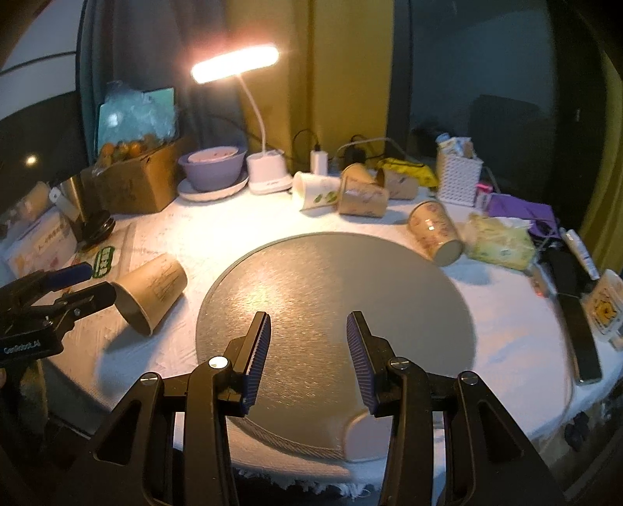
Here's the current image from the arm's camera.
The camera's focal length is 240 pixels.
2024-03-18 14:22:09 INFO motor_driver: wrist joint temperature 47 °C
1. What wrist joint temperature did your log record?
47 °C
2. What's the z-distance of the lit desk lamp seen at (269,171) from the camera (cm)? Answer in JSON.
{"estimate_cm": 53.7}
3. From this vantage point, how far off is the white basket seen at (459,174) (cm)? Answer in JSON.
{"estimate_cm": 44.6}
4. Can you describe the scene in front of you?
A table with a white cover has a large round grey mat in the middle, with several paper cups lying on their sides around it. Along the back and sides are a cardboard box of orange fruit, a purple bowl, a lit lamp, a white basket and various packets. Dark and yellow curtains hang behind the table, and black gripper fingers reach in from the front.
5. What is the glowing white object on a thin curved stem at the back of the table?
A desk lamp
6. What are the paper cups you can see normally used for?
They are normally used for holding drinks.
